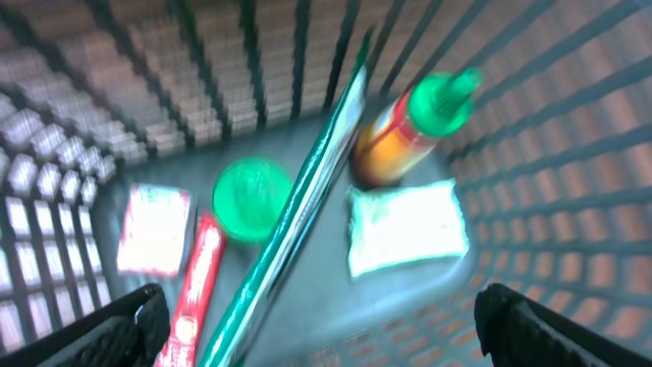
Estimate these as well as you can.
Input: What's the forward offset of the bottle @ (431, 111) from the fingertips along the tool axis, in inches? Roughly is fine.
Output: I'd say 6in.
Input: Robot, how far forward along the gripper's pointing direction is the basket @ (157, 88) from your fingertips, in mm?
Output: Around 168mm forward.
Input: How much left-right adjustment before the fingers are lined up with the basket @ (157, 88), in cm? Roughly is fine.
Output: About 12cm to the left.
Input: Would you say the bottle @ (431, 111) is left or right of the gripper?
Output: right
